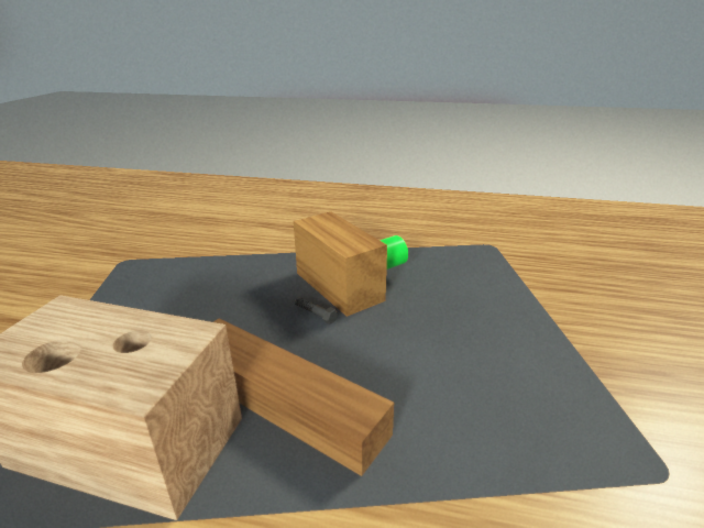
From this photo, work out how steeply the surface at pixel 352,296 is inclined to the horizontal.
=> 90 deg
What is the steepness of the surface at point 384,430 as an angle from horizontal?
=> 90 deg
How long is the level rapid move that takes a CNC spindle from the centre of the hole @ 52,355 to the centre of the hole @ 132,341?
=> 2.9 centimeters
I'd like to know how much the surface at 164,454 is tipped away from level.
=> 90 deg
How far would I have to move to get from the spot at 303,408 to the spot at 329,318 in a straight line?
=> 9.1 centimeters
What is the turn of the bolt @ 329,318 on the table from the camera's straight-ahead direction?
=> 52 deg
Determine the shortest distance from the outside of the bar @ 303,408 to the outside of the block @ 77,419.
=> 0.7 centimeters
